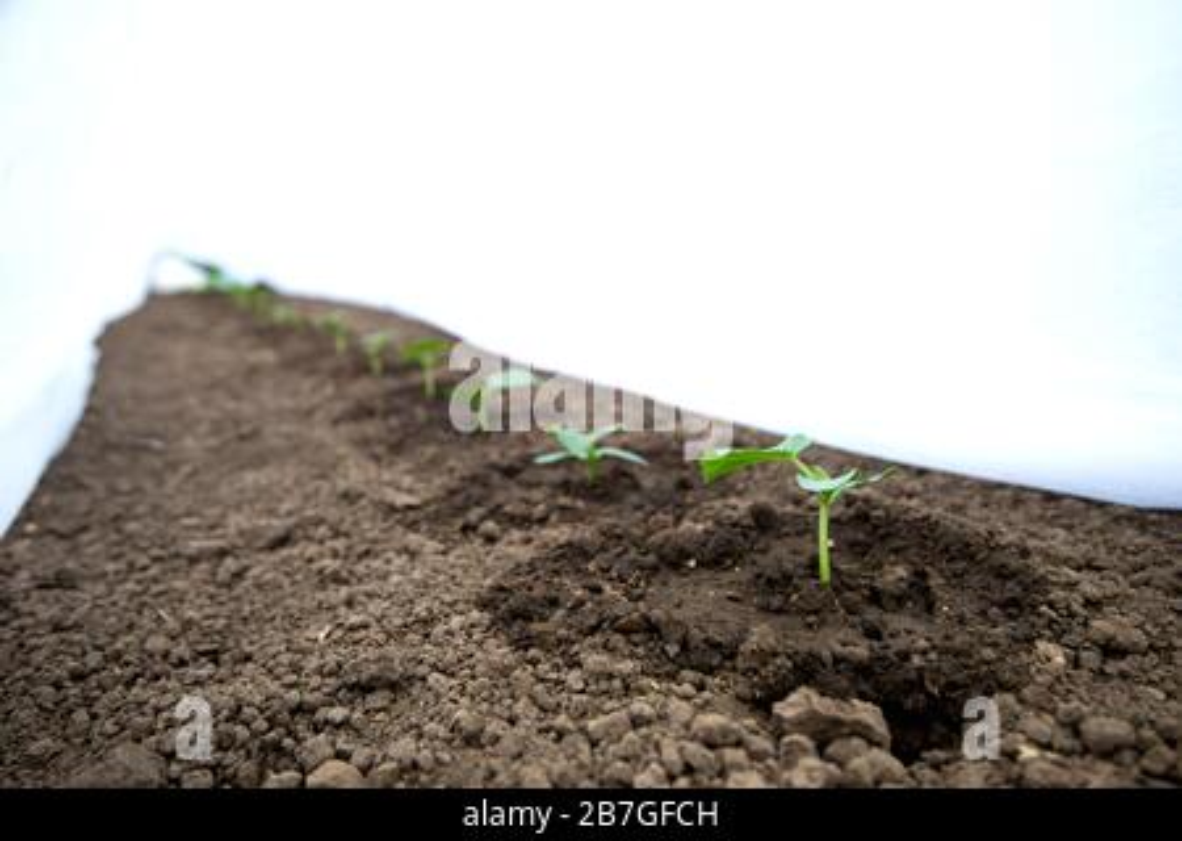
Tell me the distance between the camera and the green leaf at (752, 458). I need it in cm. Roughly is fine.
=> 31 cm
